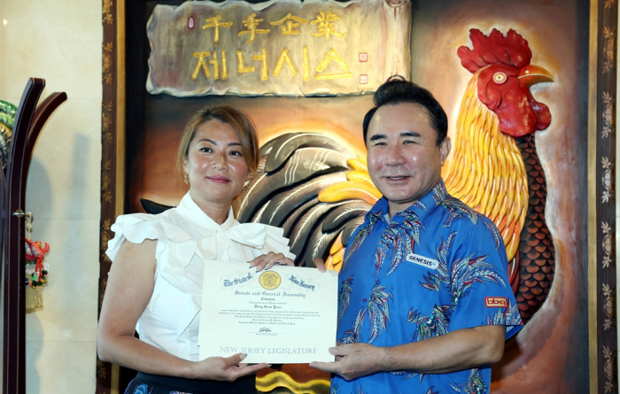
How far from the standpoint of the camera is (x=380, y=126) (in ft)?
6.41

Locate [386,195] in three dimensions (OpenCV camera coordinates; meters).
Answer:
(0.26, -0.01, 1.96)

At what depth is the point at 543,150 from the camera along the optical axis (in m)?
3.09

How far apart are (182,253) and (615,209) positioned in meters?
2.32

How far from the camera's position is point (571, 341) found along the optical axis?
9.89ft

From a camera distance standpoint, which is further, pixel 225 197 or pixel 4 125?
pixel 4 125

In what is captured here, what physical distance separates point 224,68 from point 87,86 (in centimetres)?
82

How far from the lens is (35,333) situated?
3.30 meters

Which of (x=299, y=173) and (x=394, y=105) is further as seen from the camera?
(x=299, y=173)

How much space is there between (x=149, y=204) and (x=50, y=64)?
1046mm

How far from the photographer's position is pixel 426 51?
3.17m

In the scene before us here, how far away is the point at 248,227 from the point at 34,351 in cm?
202

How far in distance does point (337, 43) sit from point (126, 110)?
1.27m

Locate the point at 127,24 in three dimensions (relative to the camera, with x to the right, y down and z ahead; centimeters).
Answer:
(-106, -100, 331)

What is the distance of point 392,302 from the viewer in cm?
181

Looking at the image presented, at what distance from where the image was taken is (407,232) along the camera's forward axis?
1898 millimetres

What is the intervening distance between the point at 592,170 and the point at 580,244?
0.40 metres

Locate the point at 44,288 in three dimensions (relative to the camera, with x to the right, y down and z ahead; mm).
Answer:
(-1535, 528, 3305)

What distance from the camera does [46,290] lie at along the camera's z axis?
3305 mm

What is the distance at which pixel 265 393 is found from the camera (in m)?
3.10
